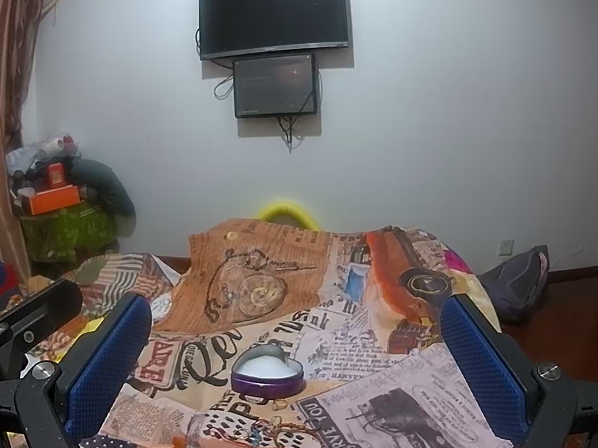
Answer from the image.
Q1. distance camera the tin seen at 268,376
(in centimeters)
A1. 43.3 centimeters

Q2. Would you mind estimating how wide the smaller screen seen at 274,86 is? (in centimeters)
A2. 40.6 centimeters

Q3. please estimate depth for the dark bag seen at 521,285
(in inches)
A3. 51.8 inches

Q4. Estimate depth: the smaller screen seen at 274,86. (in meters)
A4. 1.520 meters

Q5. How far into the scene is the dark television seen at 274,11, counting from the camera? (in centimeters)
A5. 143.9 centimeters

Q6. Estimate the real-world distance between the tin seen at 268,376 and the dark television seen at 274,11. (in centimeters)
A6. 151.7 centimeters

